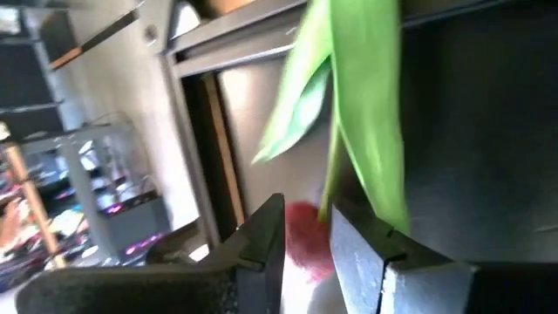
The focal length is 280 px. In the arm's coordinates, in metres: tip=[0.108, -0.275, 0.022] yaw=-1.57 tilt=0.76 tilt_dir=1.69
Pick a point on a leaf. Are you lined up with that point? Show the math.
Leaf: at (297, 109)
Spot straight below the gripper: (346, 182)
Error right in the image ≈ -0.015 m
Error up in the image ≈ 0.033 m
Image right, in the arm's axes = (cos(yaw), sin(yaw)) = (cos(-1.57), sin(-1.57)) = (0.001, -1.000)
Image up, in the arm's axes = (-sin(yaw), cos(yaw)) = (1.000, 0.001)
Move = error right * image right + error up * image up = -0.015 * (0.001, -1.000) + 0.033 * (1.000, 0.001) = (0.033, 0.015) m
New position = tip + move = (0.108, -0.275) + (0.033, 0.015) = (0.141, -0.260) m
Length of the move = sqrt(0.033^2 + 0.015^2) = 0.036 m
Lined up (within 0.02 m)? 0.036 >= 0.02, so no
